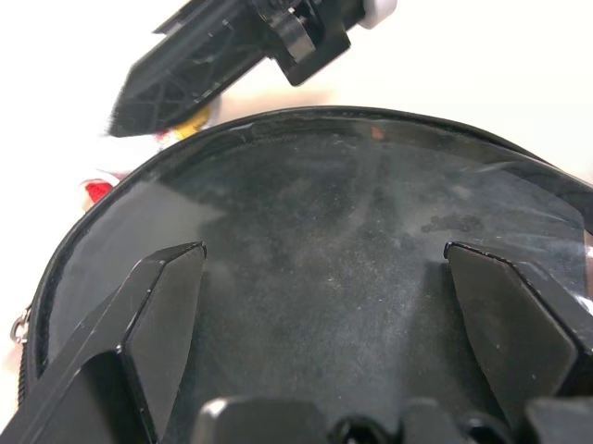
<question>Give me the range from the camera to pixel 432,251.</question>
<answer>approx. 11.0 centimeters</answer>
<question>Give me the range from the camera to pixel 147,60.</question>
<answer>approx. 11.5 centimeters</answer>
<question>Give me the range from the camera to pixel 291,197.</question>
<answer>approx. 12.7 centimeters</answer>
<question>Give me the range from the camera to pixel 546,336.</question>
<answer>approx. 6.3 centimeters</answer>
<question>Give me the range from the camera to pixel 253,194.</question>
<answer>approx. 12.8 centimeters</answer>
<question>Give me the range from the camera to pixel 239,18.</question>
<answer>approx. 10.6 centimeters</answer>
